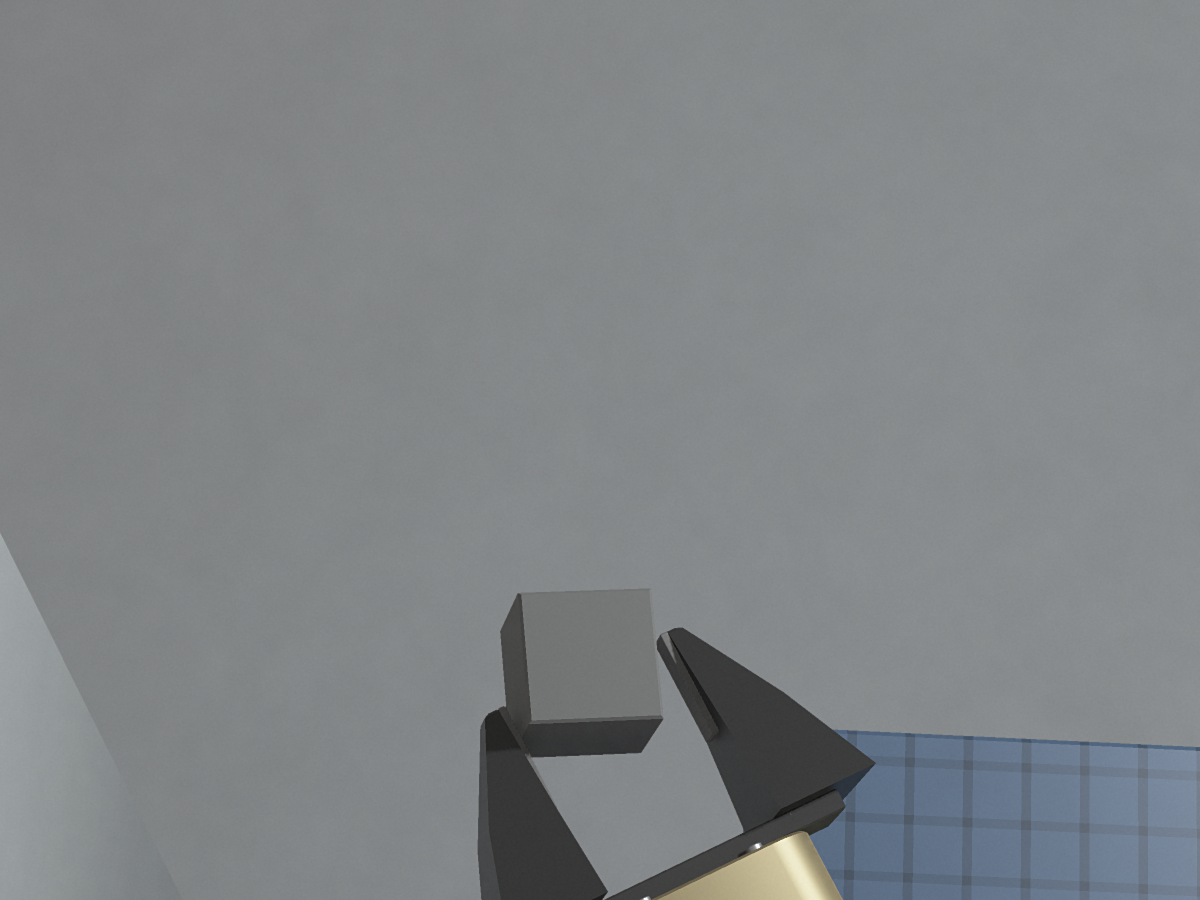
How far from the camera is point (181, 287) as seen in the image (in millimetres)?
2222

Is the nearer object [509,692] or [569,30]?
[509,692]

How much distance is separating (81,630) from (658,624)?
349mm

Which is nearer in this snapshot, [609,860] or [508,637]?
[508,637]

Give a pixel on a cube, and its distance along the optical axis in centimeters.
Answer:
[582, 671], 94.9 centimeters

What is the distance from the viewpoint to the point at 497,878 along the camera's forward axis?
0.929m

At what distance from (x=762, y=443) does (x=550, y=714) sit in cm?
126.3

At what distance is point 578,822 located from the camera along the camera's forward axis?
212.5cm

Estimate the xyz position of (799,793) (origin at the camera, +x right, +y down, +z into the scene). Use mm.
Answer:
(53, 91, 946)

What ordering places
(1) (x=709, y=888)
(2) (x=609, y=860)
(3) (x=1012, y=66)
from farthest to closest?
(3) (x=1012, y=66)
(2) (x=609, y=860)
(1) (x=709, y=888)

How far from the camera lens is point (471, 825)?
212.3cm

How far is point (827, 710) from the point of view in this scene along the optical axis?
214.9cm

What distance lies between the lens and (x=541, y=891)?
0.927m

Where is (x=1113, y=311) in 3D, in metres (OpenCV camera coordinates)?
(0.321, -0.087, 2.231)

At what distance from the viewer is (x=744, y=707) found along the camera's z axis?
0.960m

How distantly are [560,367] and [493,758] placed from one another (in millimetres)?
1271

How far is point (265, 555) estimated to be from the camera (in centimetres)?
217.1
